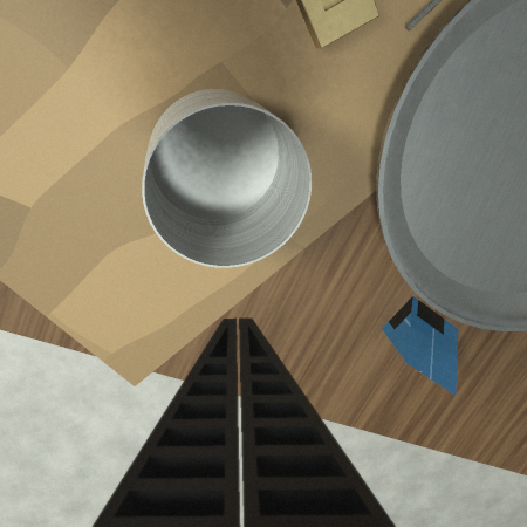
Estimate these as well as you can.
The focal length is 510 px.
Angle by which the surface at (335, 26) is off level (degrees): 0
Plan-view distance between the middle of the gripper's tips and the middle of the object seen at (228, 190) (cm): 1.3
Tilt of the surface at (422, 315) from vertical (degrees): 38
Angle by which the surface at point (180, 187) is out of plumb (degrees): 90
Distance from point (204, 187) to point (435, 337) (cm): 19.0
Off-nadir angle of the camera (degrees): 27
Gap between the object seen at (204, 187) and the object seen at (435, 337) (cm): 13.2
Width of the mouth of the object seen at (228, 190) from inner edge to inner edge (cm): 7.8
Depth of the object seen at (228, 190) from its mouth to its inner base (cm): 6.4
